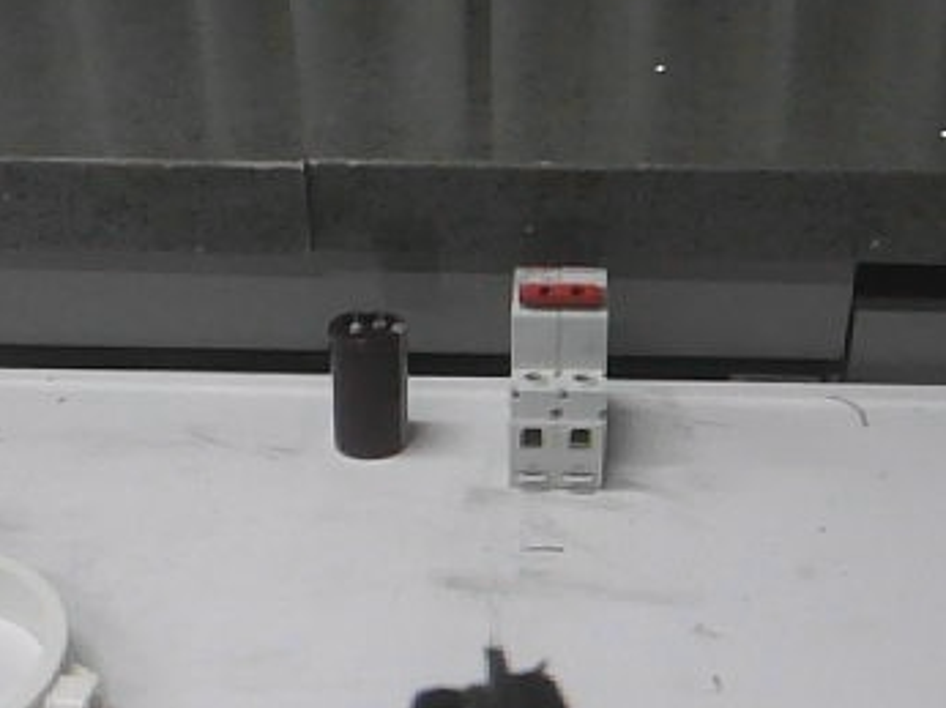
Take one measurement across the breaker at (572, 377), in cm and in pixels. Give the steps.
True size ≈ 3.4 cm
Opposite edges: (513, 376), (606, 379)
Apparent size = sqrt((606 - 513)^2 + (379 - 376)^2) = 93 px
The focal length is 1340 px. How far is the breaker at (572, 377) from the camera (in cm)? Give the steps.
Distance from the camera = focal length * true size / apparent size = 1340 * 3.4 / 93 = 49.0 cm
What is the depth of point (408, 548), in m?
0.471
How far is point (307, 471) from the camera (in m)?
0.519
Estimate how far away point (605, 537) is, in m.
0.476
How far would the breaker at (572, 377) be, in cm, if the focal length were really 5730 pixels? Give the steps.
Distance from the camera = focal length * true size / apparent size = 5730 * 3.4 / 93 = 209.5 cm
